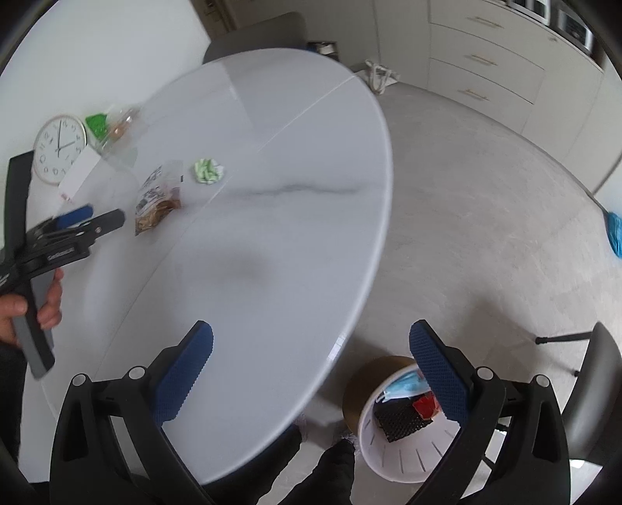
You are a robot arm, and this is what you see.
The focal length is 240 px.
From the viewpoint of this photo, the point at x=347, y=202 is 24.4 centimetres away.
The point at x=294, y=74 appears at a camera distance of 39.3 centimetres.
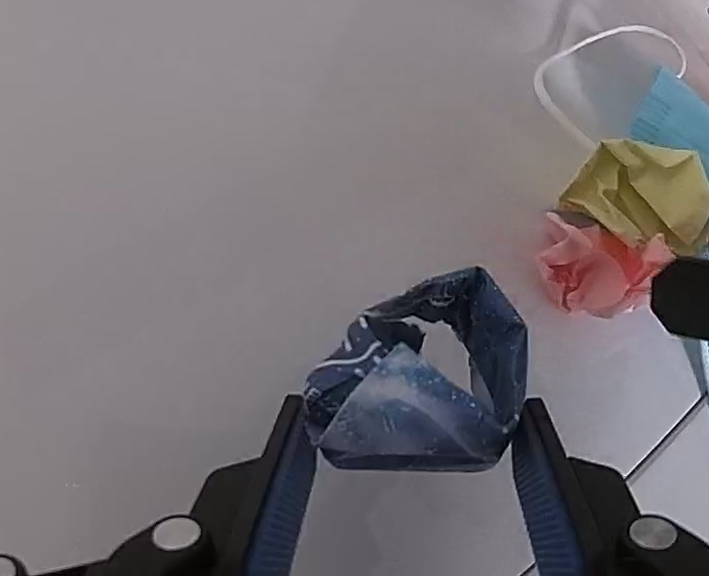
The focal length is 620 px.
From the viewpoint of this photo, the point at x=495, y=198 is 16.1 centimetres away.
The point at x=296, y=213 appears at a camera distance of 14.1 centimetres.
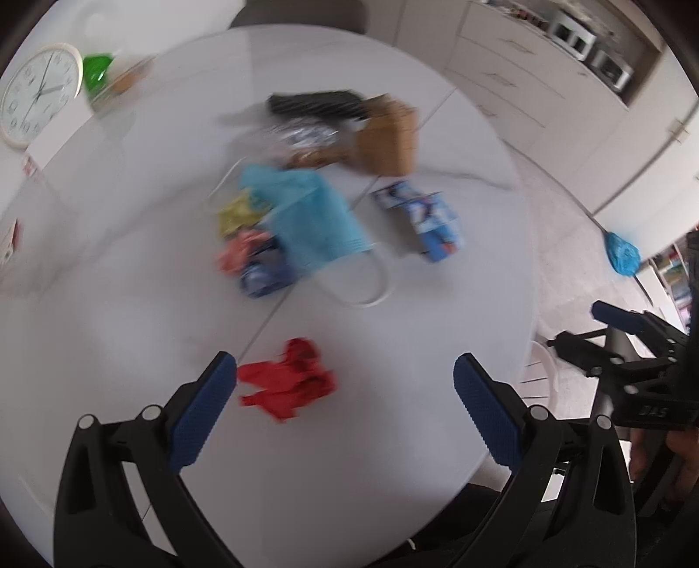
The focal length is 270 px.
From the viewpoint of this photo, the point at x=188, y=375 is 18.2 centimetres away.
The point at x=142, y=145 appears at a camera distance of 26.4 centimetres.
